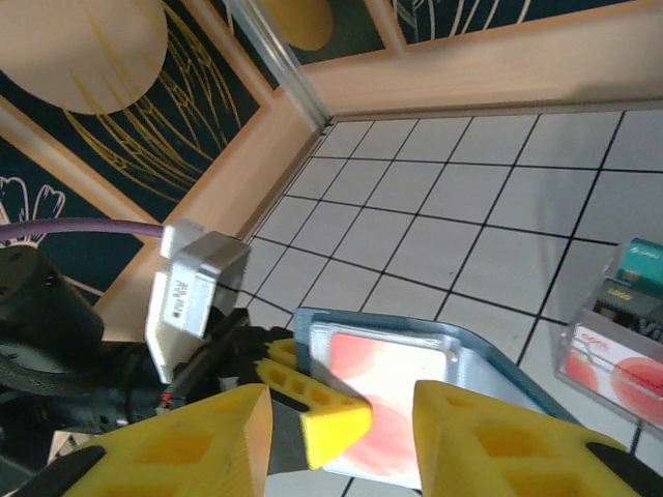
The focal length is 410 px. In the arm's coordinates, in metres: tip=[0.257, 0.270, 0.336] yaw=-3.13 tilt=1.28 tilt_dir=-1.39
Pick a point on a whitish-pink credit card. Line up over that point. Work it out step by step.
Whitish-pink credit card: at (378, 370)
Going straight down, the gripper lands: below the picture
Error right in the picture ≈ -0.026 m
Error up in the picture ≈ 0.057 m
Picture right, in the arm's axes = (cos(yaw), sin(yaw)) = (cos(-3.13), sin(-3.13)) = (-1.000, -0.012)
Picture up, in the arm's axes = (-sin(yaw), cos(yaw)) = (0.012, -1.000)
Move = error right * picture right + error up * picture up = -0.026 * (-1.000, -0.012) + 0.057 * (0.012, -1.000) = (0.027, -0.057) m
Target = tip + move = (0.257, 0.270) + (0.027, -0.057) = (0.284, 0.213) m
Distance to move = sqrt(0.027^2 + (-0.057)^2) = 0.063 m
Lined up already (within 0.02 m)? 0.063 >= 0.02, so no
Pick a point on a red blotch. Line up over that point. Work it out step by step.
Red blotch: at (643, 372)
Going straight down, the gripper lands: below the picture
Error right in the picture ≈ 0.108 m
Error up in the picture ≈ 0.107 m
Picture right, in the arm's axes = (cos(yaw), sin(yaw)) = (cos(-3.13), sin(-3.13)) = (-1.000, -0.012)
Picture up, in the arm's axes = (-sin(yaw), cos(yaw)) = (0.012, -1.000)
Move = error right * picture right + error up * picture up = 0.108 * (-1.000, -0.012) + 0.107 * (0.012, -1.000) = (-0.107, -0.108) m
Target = tip + move = (0.257, 0.270) + (-0.107, -0.108) = (0.150, 0.162) m
Distance to move = sqrt((-0.107)^2 + (-0.108)^2) = 0.152 m
Lined up already (within 0.02 m)? 0.152 >= 0.02, so no
